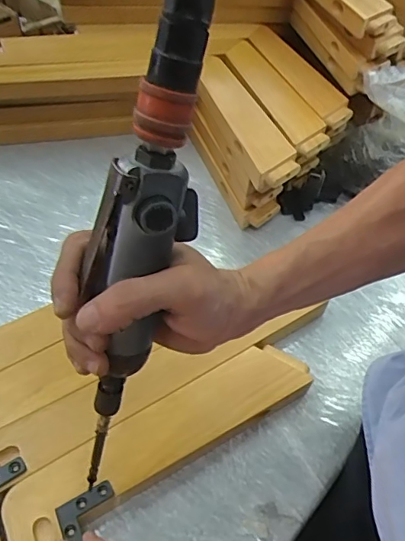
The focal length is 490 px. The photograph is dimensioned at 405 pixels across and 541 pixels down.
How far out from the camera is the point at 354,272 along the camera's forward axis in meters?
0.33

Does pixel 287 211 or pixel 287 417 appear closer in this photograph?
pixel 287 417

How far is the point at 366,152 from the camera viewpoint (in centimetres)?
67.3

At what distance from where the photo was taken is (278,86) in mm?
725

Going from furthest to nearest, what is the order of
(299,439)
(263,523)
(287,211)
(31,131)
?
1. (31,131)
2. (287,211)
3. (299,439)
4. (263,523)

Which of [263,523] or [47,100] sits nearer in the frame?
[263,523]

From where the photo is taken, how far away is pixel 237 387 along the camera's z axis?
0.49 meters

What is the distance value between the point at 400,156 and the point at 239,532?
0.48 metres

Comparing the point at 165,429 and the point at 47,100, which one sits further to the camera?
the point at 47,100

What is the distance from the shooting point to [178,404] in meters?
0.47

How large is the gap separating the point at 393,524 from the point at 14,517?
29.0 cm

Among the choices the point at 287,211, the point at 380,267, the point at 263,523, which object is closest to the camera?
the point at 380,267

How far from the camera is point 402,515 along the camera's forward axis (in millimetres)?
350

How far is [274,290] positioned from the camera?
0.31 metres

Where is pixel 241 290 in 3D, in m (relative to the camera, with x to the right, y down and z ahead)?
(0.024, 0.012, 0.301)

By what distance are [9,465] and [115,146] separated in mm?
518

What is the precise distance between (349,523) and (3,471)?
1.015ft

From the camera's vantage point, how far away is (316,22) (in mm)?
775

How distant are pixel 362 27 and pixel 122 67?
34.4 centimetres

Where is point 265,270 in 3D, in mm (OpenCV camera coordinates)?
(40, 0, 317)

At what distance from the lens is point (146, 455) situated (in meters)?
0.44

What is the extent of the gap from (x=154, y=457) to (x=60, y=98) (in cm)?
54.8

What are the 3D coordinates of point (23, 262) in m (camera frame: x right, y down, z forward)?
(-0.224, -0.010, 0.609)
